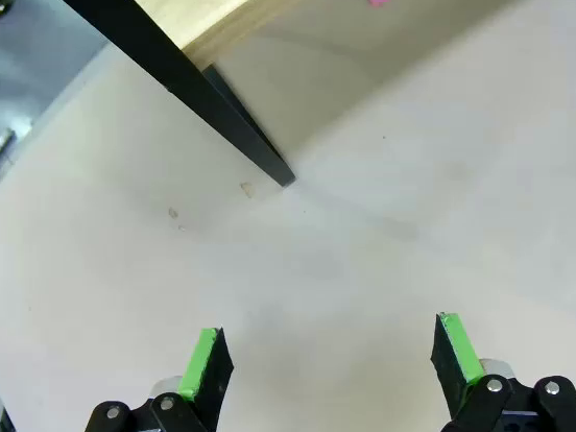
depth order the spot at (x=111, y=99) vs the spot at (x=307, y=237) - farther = The spot at (x=111, y=99).
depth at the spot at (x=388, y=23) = 252 mm.
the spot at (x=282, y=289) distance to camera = 245 mm.
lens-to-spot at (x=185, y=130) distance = 277 mm.
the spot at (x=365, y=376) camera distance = 225 mm.
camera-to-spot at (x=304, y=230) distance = 247 mm.
